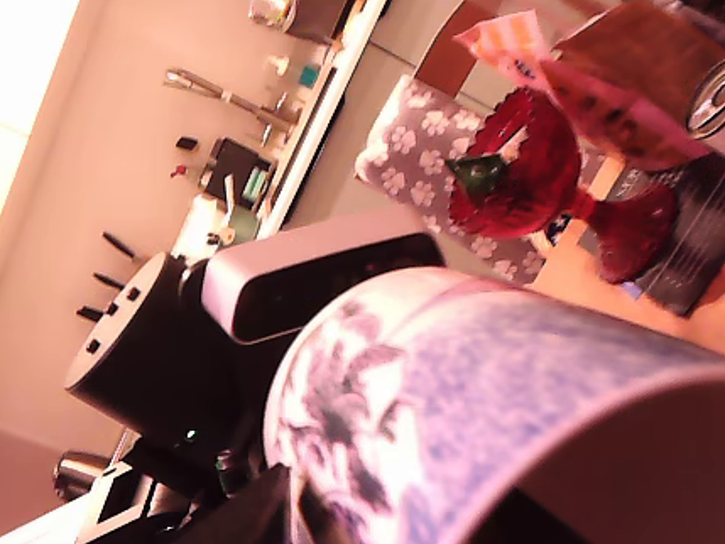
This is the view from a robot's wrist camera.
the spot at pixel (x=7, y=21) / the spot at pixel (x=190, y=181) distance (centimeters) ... 61
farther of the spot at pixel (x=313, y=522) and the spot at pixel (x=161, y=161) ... spot at pixel (x=161, y=161)
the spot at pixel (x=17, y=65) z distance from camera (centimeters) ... 201
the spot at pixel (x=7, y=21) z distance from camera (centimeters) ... 198
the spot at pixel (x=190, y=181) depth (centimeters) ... 231
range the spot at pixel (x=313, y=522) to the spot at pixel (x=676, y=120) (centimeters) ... 54
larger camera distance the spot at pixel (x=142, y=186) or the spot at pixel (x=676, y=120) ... spot at pixel (x=142, y=186)
